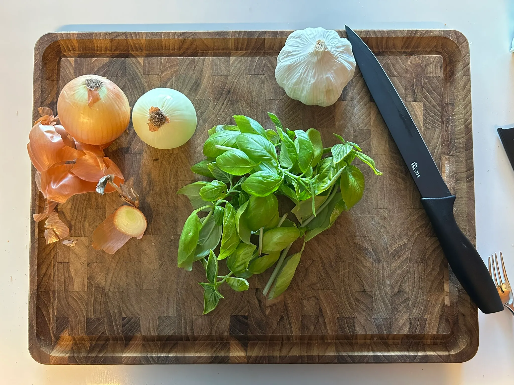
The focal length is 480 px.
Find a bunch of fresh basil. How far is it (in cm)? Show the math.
Position in the image: (257, 203)
Edge pixels: (186, 269), (339, 135)
Apparent size = √((339 - 186)² + (269 - 135)²) = 203 px
Physical size ≈ 19.3 cm
Depth = focal length · physical size / apparent size = 480 · 19.3 / 203 = 45.6 cm
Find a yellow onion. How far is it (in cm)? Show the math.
Position in the image: (93, 109)
Edge pixels: (61, 90), (125, 129)
Apparent size = √((125 - 61)² + (129 - 90)²) = 75 px
Physical size ≈ 7.1 cm
Depth = focal length · physical size / apparent size = 480 · 7.1 / 75 = 45.4 cm
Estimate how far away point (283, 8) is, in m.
0.553
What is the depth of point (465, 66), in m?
0.520
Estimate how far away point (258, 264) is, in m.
0.475
